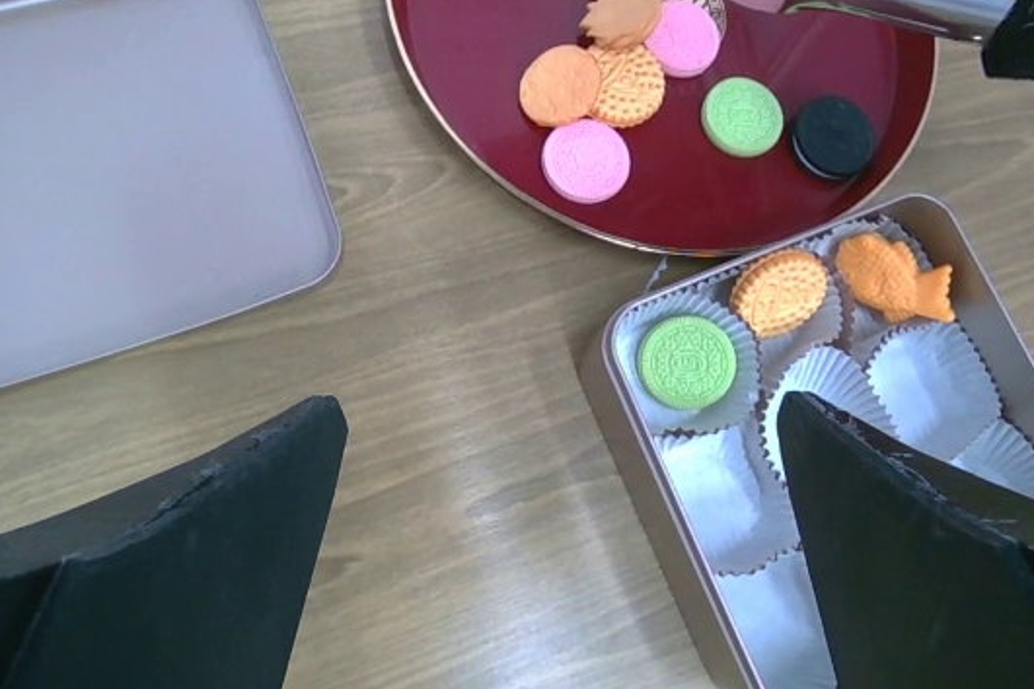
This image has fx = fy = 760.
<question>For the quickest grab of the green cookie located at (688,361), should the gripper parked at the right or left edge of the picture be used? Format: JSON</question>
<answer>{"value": "right"}</answer>
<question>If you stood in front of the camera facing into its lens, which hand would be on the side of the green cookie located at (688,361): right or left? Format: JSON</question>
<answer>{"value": "left"}</answer>
